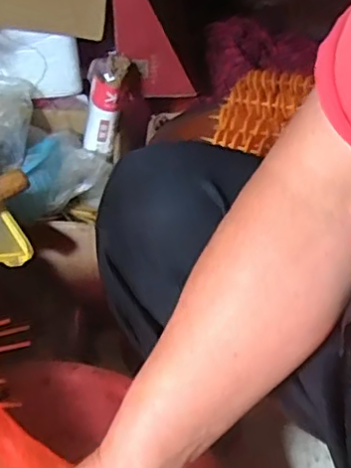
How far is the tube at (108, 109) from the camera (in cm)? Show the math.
Opposite edges: (114, 51), (94, 152)
Actual size ≈ 15.0 cm
Size in the image = √((114 - 94)² + (152 - 51)²) = 103 px
Focal length ≈ 570 px
Depth = focal length × actual size / size in the image = 570 × 15.0 / 103 = 83.0 cm
